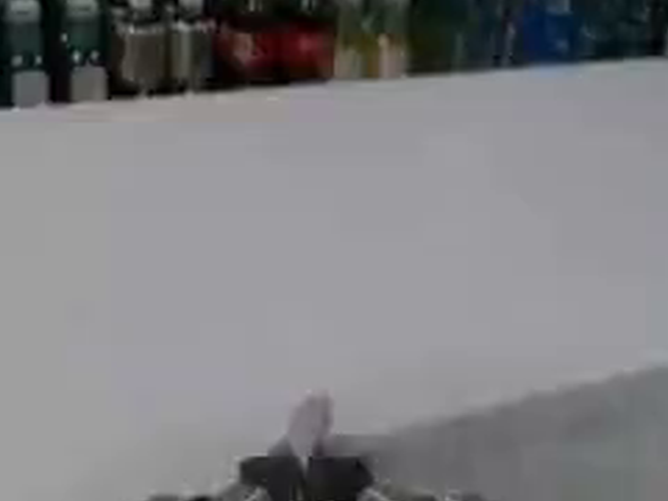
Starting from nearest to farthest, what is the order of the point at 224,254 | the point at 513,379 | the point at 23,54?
the point at 513,379 < the point at 224,254 < the point at 23,54

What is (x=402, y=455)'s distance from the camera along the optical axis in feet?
0.804

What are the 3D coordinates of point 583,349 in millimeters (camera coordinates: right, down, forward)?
(76, 30, 292)

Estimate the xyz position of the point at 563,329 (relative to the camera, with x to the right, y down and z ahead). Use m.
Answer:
(0.072, 0.025, 0.299)

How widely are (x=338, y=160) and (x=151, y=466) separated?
0.179 m

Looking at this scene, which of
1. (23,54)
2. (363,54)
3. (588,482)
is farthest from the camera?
(363,54)

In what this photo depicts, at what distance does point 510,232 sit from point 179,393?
0.491 feet

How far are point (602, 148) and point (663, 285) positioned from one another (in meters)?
0.102

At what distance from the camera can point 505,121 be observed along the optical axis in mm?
424

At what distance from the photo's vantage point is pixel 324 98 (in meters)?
0.424

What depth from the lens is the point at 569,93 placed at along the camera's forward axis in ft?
1.504

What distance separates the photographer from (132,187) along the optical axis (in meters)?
0.342

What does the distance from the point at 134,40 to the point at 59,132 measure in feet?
2.667

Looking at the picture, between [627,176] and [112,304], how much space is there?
0.224 meters

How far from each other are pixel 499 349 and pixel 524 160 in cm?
13.1

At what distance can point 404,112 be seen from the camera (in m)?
0.422

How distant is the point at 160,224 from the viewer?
0.324 metres

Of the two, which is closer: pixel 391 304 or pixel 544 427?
pixel 544 427

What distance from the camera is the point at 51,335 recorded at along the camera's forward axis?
26.8 centimetres

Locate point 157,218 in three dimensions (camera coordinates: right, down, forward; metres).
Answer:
(-0.064, -0.012, 0.328)

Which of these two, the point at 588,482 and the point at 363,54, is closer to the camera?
the point at 588,482

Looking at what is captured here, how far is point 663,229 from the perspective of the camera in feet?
1.175

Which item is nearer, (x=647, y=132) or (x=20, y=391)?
(x=20, y=391)
